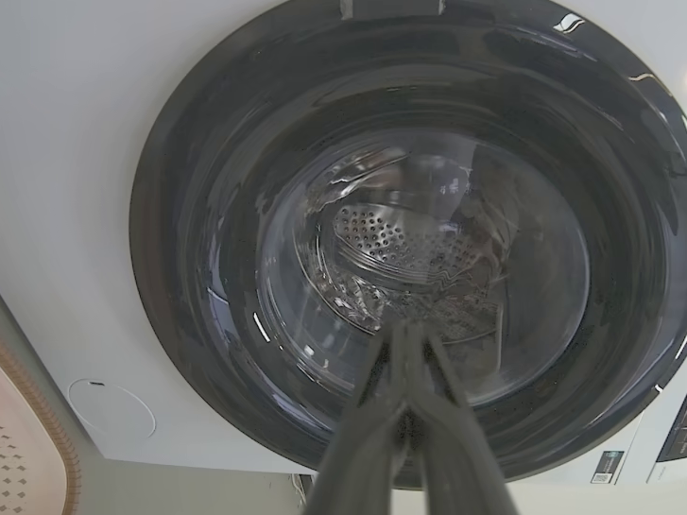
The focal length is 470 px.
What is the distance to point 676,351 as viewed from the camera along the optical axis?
1.136 feet

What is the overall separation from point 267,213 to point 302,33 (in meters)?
0.154

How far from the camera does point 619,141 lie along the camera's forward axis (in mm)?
290

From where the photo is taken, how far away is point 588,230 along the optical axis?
0.337 metres

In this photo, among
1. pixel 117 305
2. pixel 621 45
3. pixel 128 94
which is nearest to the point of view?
pixel 621 45

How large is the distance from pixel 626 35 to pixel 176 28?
0.301 metres

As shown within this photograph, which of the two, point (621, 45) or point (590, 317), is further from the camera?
point (590, 317)

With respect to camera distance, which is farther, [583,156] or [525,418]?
[525,418]

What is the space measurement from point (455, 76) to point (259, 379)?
326 mm

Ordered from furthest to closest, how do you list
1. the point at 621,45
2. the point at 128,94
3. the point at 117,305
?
the point at 117,305
the point at 128,94
the point at 621,45

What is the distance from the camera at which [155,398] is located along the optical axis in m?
0.564

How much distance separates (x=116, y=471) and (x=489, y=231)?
2.110 feet

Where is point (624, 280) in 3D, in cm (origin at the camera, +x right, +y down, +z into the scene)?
(22.4, 1.8, 33.8)

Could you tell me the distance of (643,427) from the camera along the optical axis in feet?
1.480

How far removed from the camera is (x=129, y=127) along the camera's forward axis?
0.377 metres

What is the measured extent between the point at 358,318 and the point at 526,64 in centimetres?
30.4

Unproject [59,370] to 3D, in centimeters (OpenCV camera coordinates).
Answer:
(-32.6, 13.2, 56.8)

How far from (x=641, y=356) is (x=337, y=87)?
328 mm

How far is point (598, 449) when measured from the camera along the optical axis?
1.564ft

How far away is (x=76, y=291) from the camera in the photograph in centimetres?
48.8

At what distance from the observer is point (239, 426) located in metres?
0.482

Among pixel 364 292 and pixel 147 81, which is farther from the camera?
pixel 364 292

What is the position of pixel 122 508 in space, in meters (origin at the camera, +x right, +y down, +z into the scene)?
(-0.327, 0.374, 0.711)
